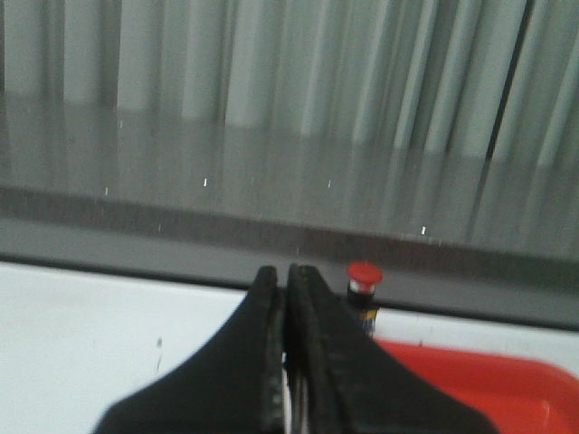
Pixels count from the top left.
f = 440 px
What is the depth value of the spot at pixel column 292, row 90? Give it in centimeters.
113.9 cm

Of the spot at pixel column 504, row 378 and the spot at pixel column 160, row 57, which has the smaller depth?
the spot at pixel column 504, row 378

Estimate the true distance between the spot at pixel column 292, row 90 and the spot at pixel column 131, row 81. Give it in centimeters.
40.5 cm

